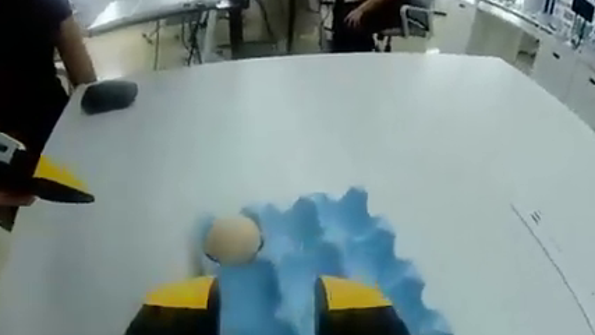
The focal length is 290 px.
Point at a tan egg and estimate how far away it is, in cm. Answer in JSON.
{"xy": [233, 243], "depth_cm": 19.0}
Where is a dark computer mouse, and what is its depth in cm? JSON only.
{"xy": [113, 94], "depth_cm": 41.3}
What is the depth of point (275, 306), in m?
0.165
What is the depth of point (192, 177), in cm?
30.5
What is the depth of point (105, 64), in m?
2.385
